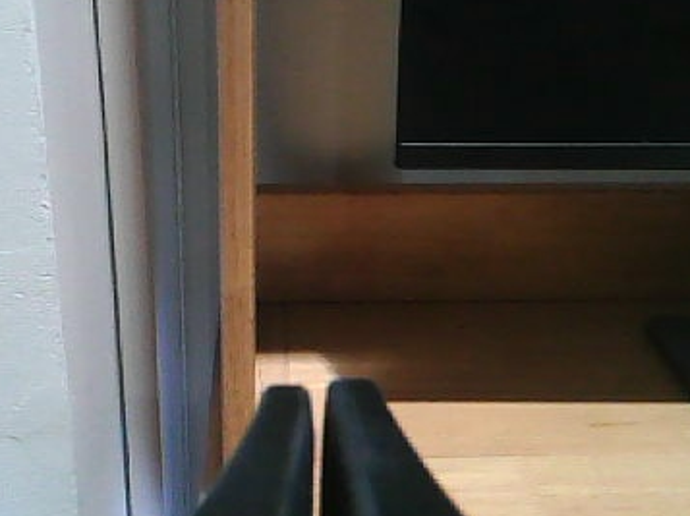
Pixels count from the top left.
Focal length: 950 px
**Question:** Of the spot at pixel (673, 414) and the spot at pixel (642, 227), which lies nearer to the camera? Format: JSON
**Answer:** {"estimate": "spot at pixel (673, 414)"}

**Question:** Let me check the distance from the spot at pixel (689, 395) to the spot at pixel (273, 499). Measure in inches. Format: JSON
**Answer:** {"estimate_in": 19.3}

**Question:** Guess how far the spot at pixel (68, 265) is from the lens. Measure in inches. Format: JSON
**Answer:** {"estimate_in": 15.7}

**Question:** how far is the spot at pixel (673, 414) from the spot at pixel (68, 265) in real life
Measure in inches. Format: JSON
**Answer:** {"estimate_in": 12.8}

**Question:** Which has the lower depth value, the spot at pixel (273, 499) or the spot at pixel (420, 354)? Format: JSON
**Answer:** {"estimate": "spot at pixel (273, 499)"}

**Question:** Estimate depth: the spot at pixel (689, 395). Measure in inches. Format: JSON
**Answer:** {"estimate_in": 21.0}

